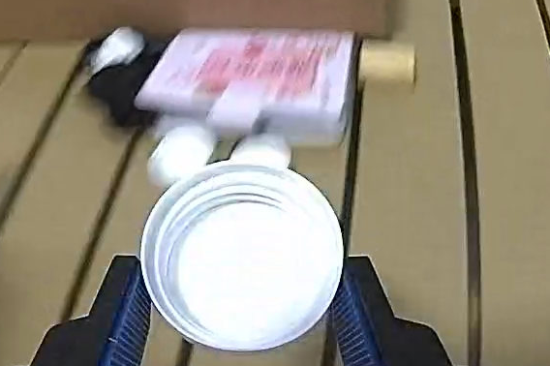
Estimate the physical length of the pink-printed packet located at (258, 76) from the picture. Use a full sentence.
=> The span of the pink-printed packet located at (258, 76) along its longest direction is 10.7 cm.
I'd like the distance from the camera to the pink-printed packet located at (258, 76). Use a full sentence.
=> The estimated depth of the pink-printed packet located at (258, 76) from the camera is 31.1 cm.
